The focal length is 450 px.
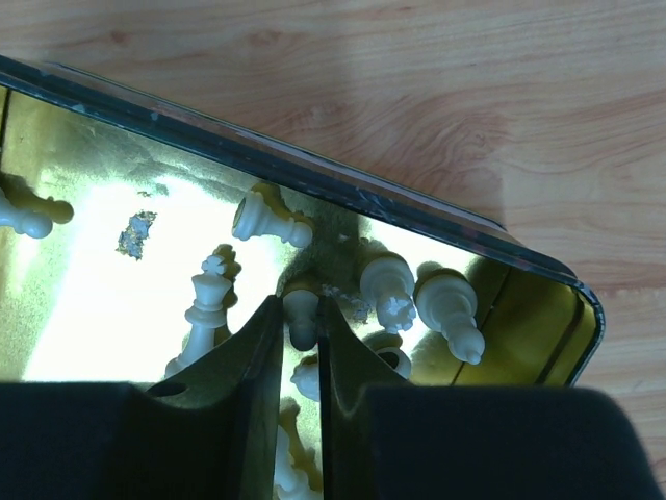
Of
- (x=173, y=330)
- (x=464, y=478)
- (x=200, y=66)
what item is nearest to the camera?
(x=464, y=478)

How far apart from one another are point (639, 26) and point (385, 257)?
4.03 inches

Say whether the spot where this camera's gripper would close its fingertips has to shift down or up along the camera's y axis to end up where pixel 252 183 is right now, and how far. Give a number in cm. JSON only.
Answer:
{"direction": "up", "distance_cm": 4.0}

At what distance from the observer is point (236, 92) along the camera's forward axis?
0.138 m

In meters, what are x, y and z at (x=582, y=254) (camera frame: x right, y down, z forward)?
(0.085, 0.002, 0.156)

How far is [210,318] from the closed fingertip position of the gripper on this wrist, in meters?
0.030

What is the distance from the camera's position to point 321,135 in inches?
5.61

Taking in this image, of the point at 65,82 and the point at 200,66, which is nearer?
the point at 65,82

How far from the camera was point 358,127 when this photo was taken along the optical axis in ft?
0.466

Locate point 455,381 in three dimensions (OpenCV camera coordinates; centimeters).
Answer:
(4.4, 4.8, 16.3)

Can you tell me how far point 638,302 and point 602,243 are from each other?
0.090 feet

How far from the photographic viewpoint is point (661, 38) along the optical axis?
136 millimetres

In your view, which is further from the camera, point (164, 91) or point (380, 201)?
point (164, 91)

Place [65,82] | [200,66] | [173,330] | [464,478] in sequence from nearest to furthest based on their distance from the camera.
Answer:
[464,478] → [65,82] → [200,66] → [173,330]

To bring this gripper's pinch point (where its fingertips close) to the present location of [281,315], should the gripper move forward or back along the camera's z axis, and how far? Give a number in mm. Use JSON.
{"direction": "back", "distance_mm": 23}

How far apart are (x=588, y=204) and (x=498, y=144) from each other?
0.123ft

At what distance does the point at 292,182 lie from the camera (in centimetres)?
9.2

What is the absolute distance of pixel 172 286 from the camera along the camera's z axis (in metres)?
0.152

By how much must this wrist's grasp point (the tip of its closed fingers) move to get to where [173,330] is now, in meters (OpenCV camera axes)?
(-0.046, 0.010, 0.009)

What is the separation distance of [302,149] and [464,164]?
0.053 metres

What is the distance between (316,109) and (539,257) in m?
0.078

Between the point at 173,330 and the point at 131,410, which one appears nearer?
the point at 131,410

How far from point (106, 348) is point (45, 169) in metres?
0.065

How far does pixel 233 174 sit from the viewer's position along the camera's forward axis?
0.464 ft

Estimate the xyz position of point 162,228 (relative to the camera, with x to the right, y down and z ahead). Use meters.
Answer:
(-0.056, -0.007, 0.146)

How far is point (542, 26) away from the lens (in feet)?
0.442

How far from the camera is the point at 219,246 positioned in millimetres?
148
